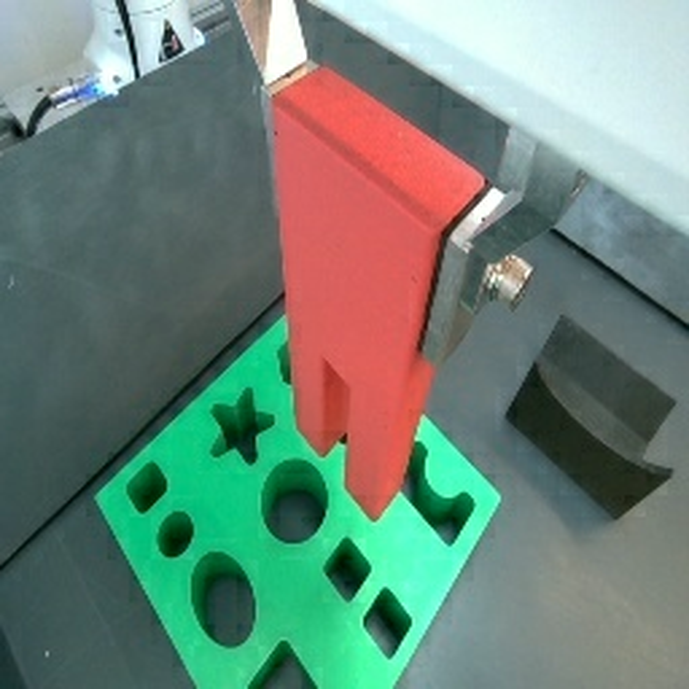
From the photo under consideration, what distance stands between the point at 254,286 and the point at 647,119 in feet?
1.41

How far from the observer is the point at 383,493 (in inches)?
8.08

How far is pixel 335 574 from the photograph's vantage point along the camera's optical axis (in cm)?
35.2

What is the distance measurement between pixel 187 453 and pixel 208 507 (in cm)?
4.1

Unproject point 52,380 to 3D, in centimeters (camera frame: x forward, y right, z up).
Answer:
(35.0, -23.8, -2.1)

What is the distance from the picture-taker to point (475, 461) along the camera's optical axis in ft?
1.33

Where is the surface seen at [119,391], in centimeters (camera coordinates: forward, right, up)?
(38.8, -20.0, -3.1)

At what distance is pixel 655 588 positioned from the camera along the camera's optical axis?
35.8cm

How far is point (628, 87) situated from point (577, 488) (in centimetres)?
40.5

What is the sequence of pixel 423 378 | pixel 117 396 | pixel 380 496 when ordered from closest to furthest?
1. pixel 423 378
2. pixel 380 496
3. pixel 117 396

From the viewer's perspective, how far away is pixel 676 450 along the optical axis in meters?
0.42

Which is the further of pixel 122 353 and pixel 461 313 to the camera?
pixel 122 353

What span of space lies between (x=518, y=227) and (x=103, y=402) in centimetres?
38.3

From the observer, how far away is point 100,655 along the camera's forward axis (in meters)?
0.32

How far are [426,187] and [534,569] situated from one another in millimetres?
338

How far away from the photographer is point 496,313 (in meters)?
0.49

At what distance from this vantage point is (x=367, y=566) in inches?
12.53

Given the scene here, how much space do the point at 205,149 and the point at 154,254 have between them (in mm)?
94

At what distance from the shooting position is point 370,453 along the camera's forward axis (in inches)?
7.45

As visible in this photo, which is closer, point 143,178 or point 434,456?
point 434,456

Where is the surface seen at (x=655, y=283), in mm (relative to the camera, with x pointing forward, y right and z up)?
(495, 378, 57)

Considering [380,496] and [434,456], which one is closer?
[380,496]

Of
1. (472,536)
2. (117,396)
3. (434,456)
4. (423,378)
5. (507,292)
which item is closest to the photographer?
(507,292)
